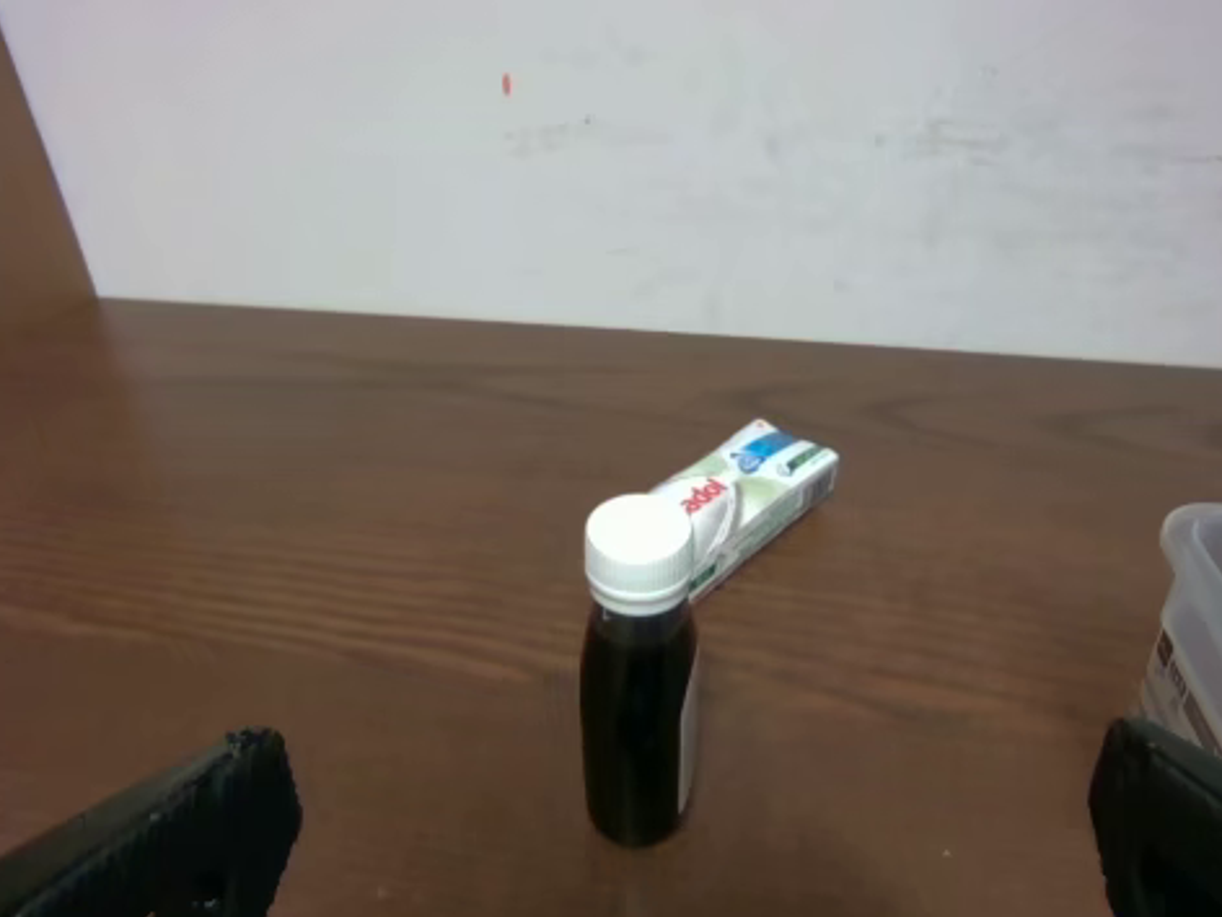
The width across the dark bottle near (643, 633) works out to thirty-four millimetres.
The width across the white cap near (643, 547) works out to twenty-nine millimetres.
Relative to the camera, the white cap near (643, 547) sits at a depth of two hundred twenty-seven millimetres.
